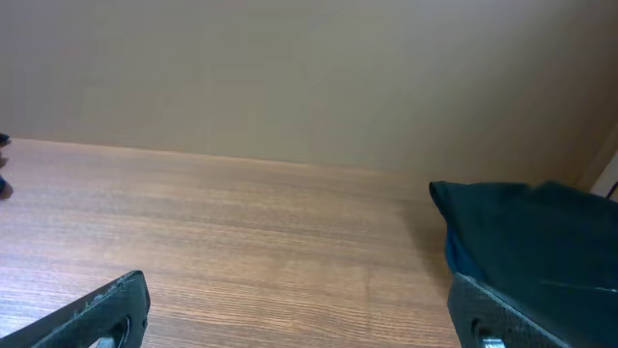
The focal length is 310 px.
the dark fabric at (535,233) ahead of fingertips along the gripper's pointing direction:
23 centimetres
L/R of the dark fabric at (535,233) w.r.t. gripper:
right
